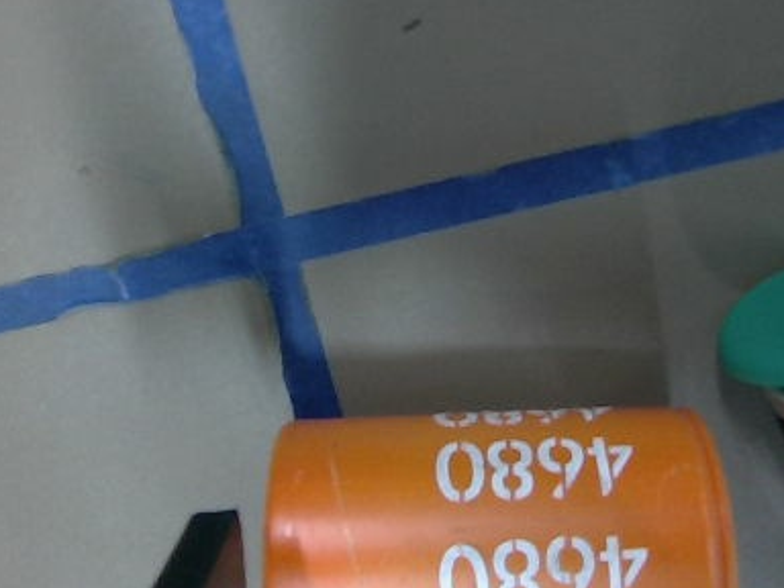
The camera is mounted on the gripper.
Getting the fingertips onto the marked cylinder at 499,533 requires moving 0.004 m to the left, 0.000 m down and 0.001 m back.
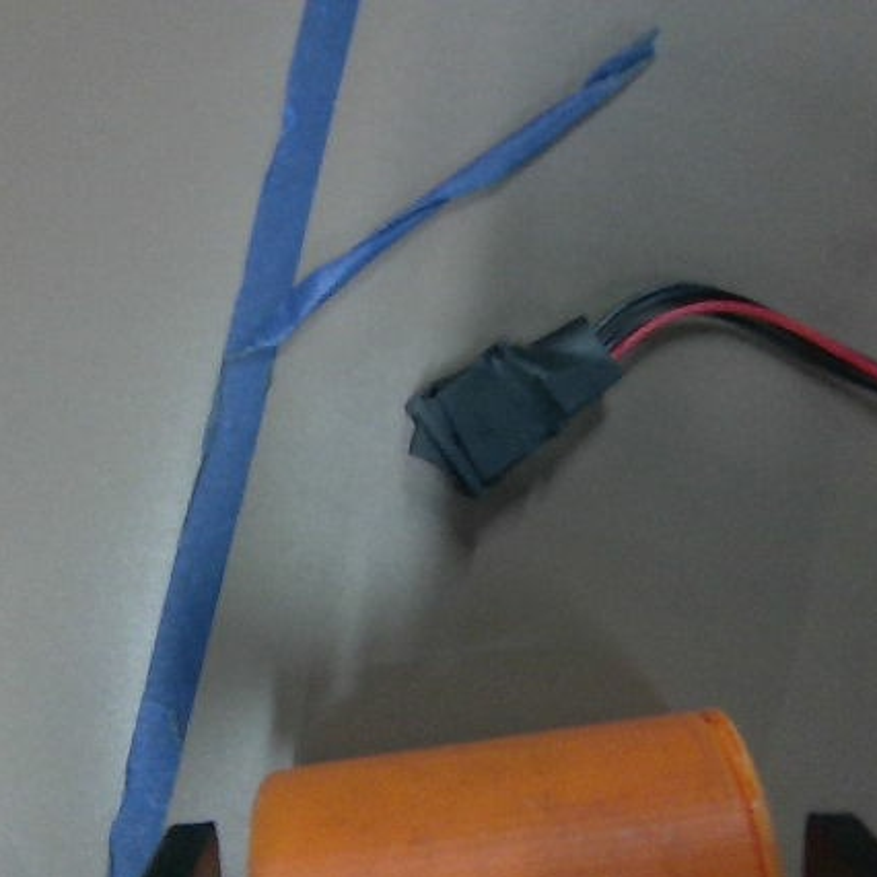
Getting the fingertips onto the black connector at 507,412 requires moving 0.001 m to the right, 0.071 m up and 0.014 m forward.
